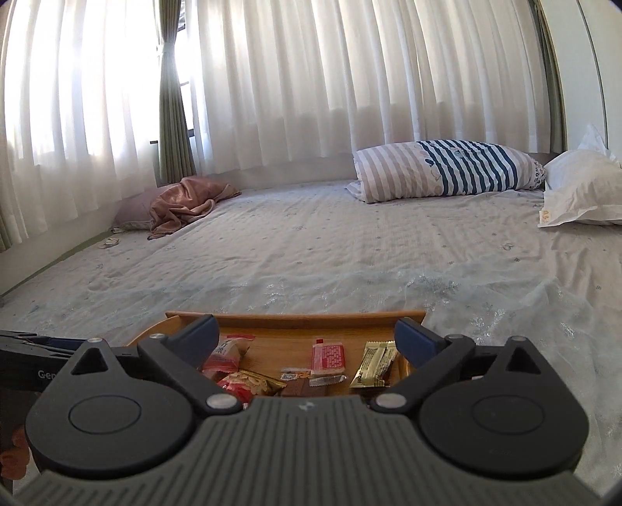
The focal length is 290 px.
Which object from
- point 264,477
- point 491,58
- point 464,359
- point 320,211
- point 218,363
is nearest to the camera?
point 264,477

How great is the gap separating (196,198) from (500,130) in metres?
1.665

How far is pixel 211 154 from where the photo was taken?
1.645m

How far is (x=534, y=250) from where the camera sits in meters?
0.499

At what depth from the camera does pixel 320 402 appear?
5.6 centimetres

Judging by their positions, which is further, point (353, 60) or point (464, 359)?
point (353, 60)

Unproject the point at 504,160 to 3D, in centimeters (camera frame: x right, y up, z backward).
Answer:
(85.7, 38.7, -102.5)

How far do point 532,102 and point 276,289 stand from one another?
173.9cm

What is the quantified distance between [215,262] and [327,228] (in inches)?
12.81

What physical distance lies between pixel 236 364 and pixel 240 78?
1.653 m

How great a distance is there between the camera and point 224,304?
0.457 m

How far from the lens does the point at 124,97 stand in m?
1.156

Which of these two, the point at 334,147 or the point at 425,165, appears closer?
the point at 425,165

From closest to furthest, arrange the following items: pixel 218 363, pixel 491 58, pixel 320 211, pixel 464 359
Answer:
1. pixel 464 359
2. pixel 218 363
3. pixel 320 211
4. pixel 491 58

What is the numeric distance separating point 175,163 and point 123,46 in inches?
32.22

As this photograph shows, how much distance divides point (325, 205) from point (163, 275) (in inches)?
26.25

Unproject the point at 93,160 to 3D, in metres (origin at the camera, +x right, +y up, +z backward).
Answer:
(-0.985, 0.401, -1.008)

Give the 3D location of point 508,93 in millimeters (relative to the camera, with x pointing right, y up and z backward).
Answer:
(1119, 871, -1170)

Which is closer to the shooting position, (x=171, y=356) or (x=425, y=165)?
(x=171, y=356)

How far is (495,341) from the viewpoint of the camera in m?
0.269

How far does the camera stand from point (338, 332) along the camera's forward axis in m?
0.355

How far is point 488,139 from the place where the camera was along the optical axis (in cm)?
130.2

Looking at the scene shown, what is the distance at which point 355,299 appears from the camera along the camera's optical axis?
16.82 inches
